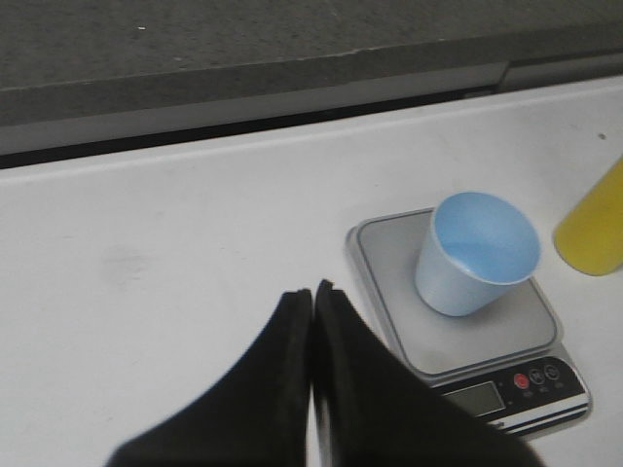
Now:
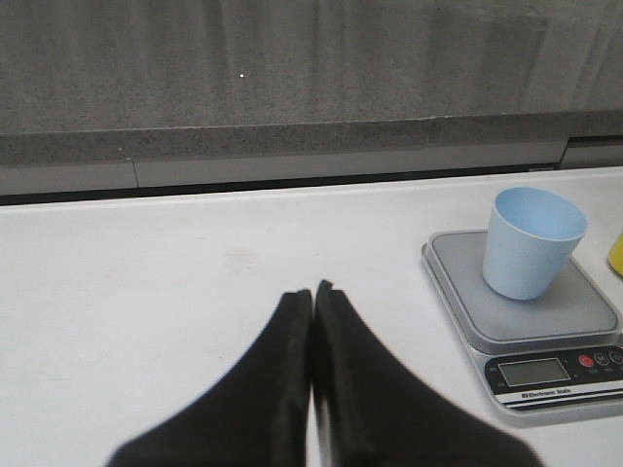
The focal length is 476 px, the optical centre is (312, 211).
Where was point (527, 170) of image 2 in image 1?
[462, 97]
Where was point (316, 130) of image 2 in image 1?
[204, 78]
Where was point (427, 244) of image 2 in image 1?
[353, 234]
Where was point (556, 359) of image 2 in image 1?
[491, 383]
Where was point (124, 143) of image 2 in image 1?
out of view
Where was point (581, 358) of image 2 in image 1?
[516, 378]
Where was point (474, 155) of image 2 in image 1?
[404, 85]
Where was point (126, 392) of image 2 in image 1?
out of view
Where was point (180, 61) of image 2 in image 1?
out of view
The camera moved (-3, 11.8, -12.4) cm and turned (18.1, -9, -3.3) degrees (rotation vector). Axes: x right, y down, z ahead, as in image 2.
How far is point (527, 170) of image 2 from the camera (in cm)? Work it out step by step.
In image 1: (462, 97)
Lens distortion: small
Without the rotation = (462, 97) rotated by (-18.1, 9, 3.3) degrees = (547, 259)
Disparity in y = 259 - 170 = 89 px
Pixels from centre = 259 - 211 = 48 px
Depth = (focal length · move down - pixels from centre · move ahead) / disparity = (476 · 11.8 - 48 · (-12.4)) / 89 = (5616.8 - (-595.2)) / 89 = 6212 / 89 = 69.8 cm
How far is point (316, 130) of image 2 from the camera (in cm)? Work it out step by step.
In image 1: (204, 78)
Lens distortion: small
Without the rotation = (204, 78) rotated by (-18.1, 9, 3.3) degrees = (287, 230)
Disparity in y = 230 - 130 = 100 px
Pixels from centre = 230 - 211 = 19 px
Depth = (focal length · move down - pixels from centre · move ahead) / disparity = (476 · 11.8 - 19 · (-12.4)) / 100 = (5616.8 - (-235.6)) / 100 = 5852.4 / 100 = 58.5 cm
